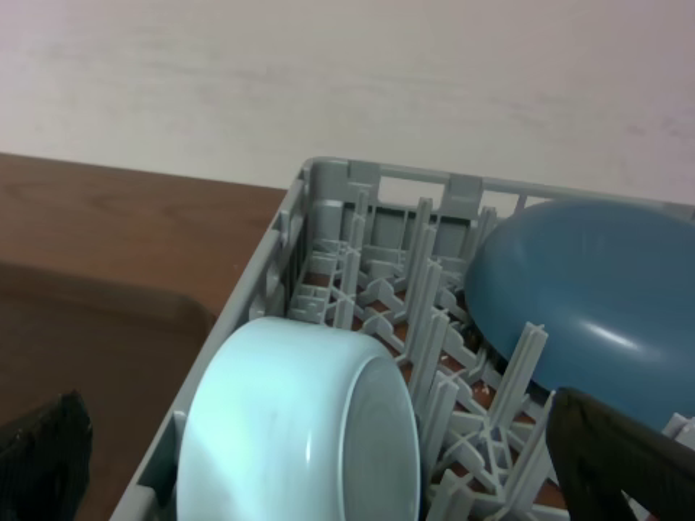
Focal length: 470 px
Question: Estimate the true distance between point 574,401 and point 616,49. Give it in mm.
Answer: 555

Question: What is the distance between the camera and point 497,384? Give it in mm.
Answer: 341

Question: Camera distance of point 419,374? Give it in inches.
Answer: 11.2

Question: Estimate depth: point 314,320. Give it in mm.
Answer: 376

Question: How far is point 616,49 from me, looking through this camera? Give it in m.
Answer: 0.522

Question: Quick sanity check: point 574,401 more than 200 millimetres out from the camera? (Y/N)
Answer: N.

